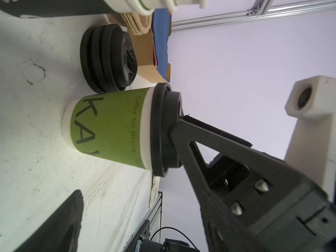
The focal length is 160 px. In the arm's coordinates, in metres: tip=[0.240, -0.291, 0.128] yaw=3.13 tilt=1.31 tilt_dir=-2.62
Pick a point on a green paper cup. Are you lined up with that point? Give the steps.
Green paper cup: pixel (108, 127)
Where the gripper would land, going straight down: (15, 178)
Offset right in the image ≈ 0.035 m
Offset up in the image ≈ 0.037 m
Image right, in the arm's axes = (cos(yaw), sin(yaw)) = (cos(3.13), sin(3.13)) = (-1.000, 0.012)
Image up, in the arm's axes = (-sin(yaw), cos(yaw)) = (-0.012, -1.000)
Move = offset right × image right + offset up × image up = 0.035 × (-1.000, 0.012) + 0.037 × (-0.012, -1.000) = (-0.035, -0.037) m
New position = tip + move = (0.240, -0.291) + (-0.035, -0.037) = (0.205, -0.328) m
Length of the move = √((-0.035)² + (-0.037)²) = 0.051 m
Lined up (within 0.02 m)? 0.051 ≥ 0.02, so no
